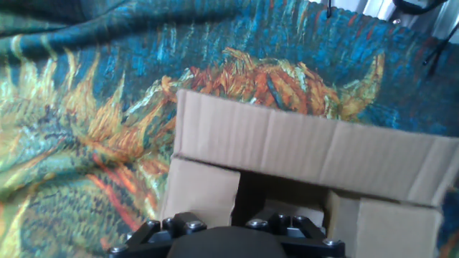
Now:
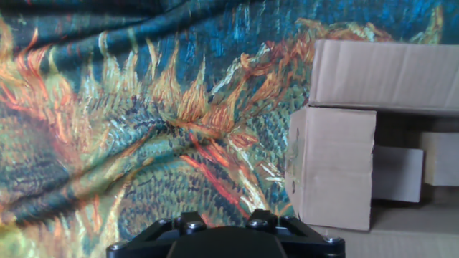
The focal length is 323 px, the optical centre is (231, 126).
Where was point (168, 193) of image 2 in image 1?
[70, 211]
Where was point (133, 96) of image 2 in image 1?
[47, 105]
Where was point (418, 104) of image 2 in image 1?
[288, 175]
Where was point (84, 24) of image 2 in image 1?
[8, 23]
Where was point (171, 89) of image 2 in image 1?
[86, 103]
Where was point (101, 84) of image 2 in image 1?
[17, 88]
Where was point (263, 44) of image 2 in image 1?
[187, 69]
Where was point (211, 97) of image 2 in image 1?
[125, 117]
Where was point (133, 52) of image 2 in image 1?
[51, 59]
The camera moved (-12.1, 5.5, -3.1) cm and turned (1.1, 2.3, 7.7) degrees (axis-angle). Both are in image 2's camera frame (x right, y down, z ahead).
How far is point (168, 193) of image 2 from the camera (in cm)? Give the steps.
In image 1: (70, 211)
Lens distortion: small
Without the rotation = (70, 211) rotated by (-1.1, -2.3, -7.7) degrees = (66, 242)
Shift in x = 66 - 168 = -102 px
Pixels from centre = 66 - 231 = -165 px
Depth = (focal length × move right - pixels from centre × move ahead) / shift = (323 × (-12.1) - (-165) × (-3.1)) / (-102) = (-3908.3 - 511.5) / (-102) = -4419.8 / (-102) = 43.3 cm
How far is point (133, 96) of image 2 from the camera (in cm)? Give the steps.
In image 1: (47, 105)
Lens distortion: small
Without the rotation = (47, 105) rotated by (-1.1, -2.3, -7.7) degrees = (29, 137)
Shift in x = 29 - 133 = -104 px
Pixels from centre = 29 - 231 = -202 px
Depth = (focal length × move right - pixels from centre × move ahead) / shift = (323 × (-12.1) - (-202) × (-3.1)) / (-104) = (-3908.3 - 626.2) / (-104) = -4534.5 / (-104) = 43.6 cm
